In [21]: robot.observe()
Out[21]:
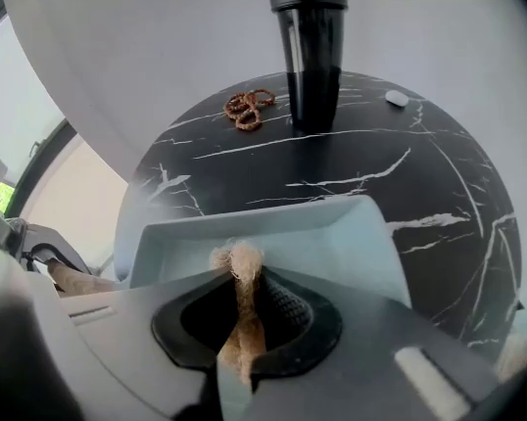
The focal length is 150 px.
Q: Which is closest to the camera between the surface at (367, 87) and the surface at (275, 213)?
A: the surface at (275, 213)
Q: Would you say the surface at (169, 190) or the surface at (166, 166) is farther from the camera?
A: the surface at (166, 166)
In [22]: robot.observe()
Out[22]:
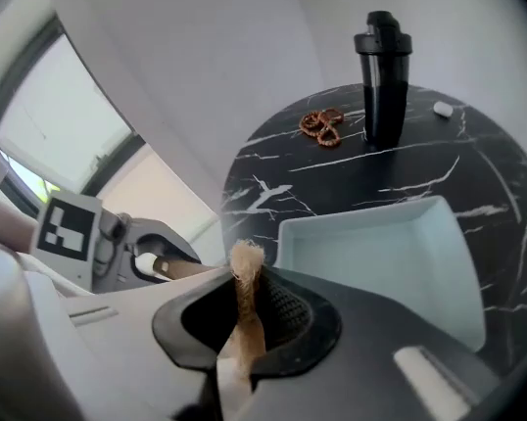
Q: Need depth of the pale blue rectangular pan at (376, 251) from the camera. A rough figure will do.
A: 150 mm
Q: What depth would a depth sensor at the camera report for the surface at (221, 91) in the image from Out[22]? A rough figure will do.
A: 484 mm
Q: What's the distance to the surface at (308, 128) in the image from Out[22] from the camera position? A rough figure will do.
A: 329 mm
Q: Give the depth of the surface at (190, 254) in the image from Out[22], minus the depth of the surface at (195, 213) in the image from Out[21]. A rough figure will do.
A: 25 mm
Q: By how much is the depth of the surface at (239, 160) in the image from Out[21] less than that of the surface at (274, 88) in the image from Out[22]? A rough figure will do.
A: 416 mm
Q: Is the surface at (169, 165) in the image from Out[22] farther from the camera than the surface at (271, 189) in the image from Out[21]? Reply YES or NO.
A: YES
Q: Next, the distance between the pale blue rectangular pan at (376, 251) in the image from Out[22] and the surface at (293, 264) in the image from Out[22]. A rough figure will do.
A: 99 mm
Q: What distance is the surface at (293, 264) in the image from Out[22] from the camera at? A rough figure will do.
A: 179 mm
